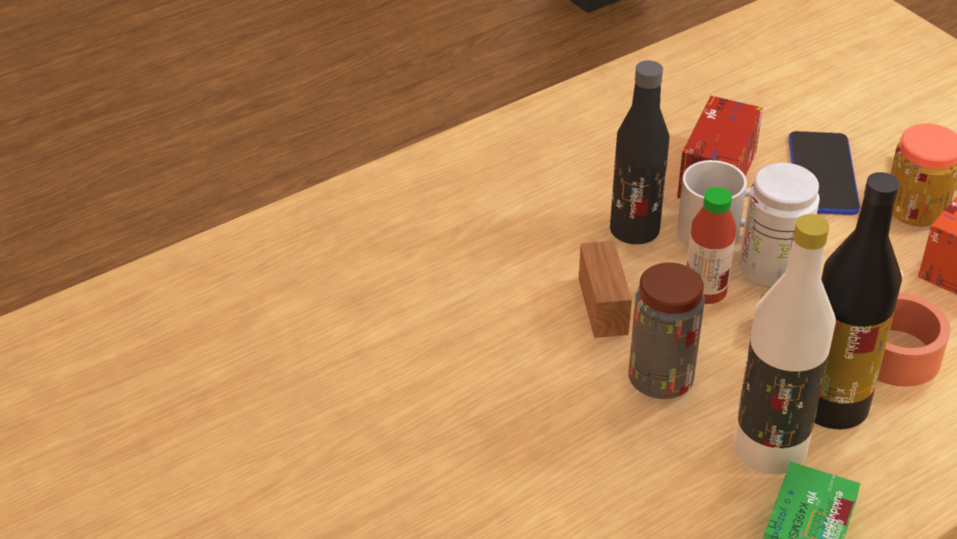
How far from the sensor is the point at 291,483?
62.19 inches

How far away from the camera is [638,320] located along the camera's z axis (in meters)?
1.609

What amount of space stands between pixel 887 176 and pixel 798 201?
24.5cm

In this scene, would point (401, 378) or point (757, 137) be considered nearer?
point (401, 378)

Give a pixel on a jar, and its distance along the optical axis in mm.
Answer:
[925, 173], 1817 mm

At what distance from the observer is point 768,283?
1786 mm

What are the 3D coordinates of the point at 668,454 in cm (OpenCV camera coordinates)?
(19.5, 18.9, 161.0)

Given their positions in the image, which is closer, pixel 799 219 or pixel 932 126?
pixel 799 219

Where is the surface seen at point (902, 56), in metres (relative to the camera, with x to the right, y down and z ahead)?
(0.578, -0.290, 2.139)

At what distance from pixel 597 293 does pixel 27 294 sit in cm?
143.1

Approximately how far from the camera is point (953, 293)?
1.788 meters

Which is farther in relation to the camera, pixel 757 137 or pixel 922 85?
pixel 922 85

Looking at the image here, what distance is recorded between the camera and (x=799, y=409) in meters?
1.528

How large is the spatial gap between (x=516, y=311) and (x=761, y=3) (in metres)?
0.731

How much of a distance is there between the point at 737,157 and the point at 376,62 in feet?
5.216

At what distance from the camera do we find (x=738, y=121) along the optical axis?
1910 mm

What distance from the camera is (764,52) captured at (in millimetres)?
2145

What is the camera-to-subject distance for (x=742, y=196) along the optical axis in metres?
1.800
